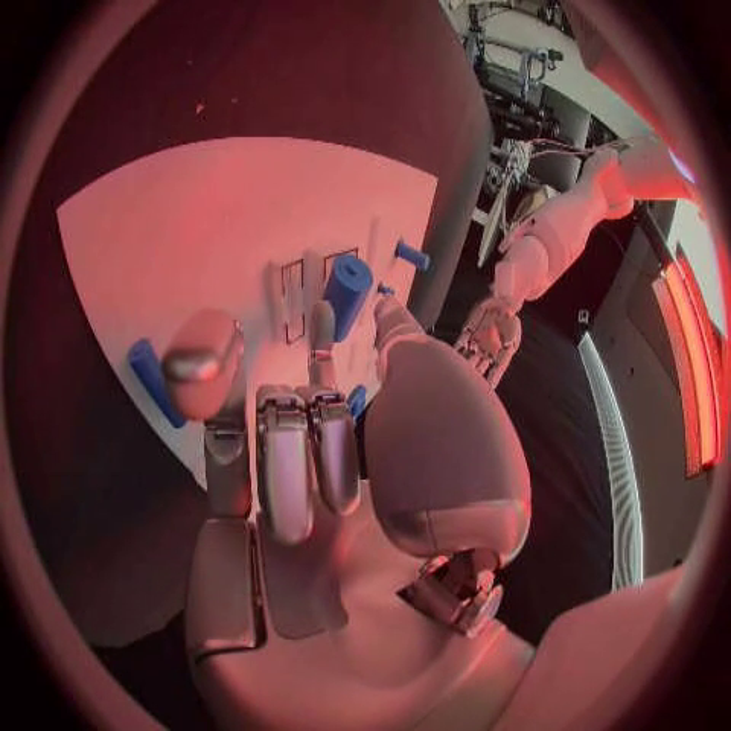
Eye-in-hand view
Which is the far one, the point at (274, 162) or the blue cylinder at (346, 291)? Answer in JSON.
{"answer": "blue cylinder at (346, 291)"}
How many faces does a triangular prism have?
Five faces
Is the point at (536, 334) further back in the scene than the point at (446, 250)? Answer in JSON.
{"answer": true}
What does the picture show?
A fisheye view of a robotic hand over a pale surface with blue cylindrical pieces, with a second robot arm nearby.
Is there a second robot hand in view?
Yes, another robot hand is visible on the right.
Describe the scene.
A robotic hand reaches over a pale board where several blue cylindrical pieces sit near dark rectangular outlines. Another robot arm with a hand extends in from the right, with cables and equipment behind it. Reddish light tints much of the view.
